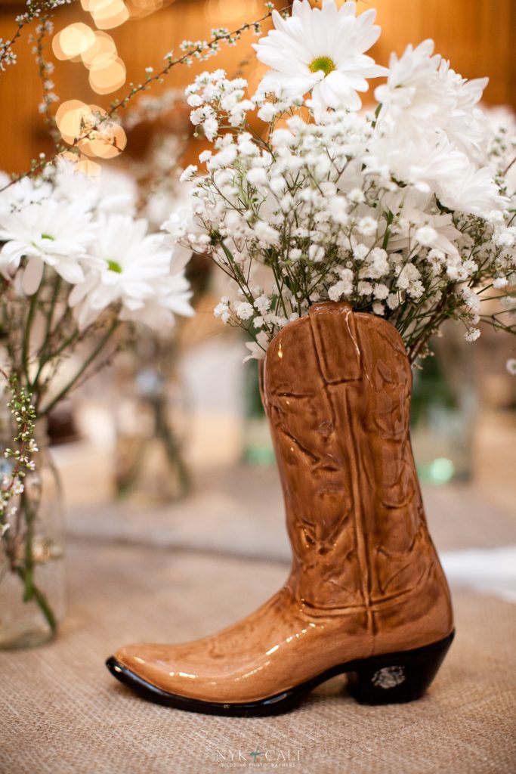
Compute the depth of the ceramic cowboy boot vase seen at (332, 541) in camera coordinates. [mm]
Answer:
524 millimeters
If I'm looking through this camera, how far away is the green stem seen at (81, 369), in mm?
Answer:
619 millimeters
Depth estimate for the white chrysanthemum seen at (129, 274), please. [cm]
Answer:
57.4 centimeters
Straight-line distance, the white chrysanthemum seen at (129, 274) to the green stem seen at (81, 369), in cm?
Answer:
7.5 centimeters
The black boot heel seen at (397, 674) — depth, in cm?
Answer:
53.6 centimeters
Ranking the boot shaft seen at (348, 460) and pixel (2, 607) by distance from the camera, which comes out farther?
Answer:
Pixel (2, 607)
